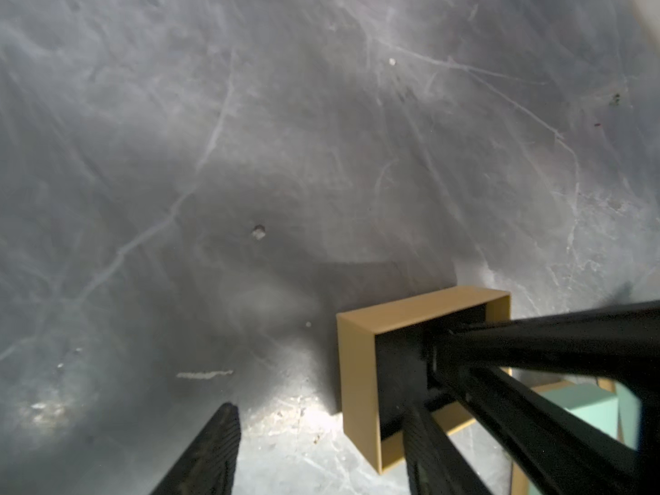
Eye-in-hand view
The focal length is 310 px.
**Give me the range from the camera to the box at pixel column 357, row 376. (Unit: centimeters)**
11.8cm

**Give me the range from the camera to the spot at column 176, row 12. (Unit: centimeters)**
10.1cm

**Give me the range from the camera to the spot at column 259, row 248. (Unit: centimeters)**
11.5cm

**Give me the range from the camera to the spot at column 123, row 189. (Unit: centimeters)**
9.7cm

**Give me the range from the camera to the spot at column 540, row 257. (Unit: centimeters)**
18.3cm

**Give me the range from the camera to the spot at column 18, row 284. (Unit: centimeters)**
8.7cm

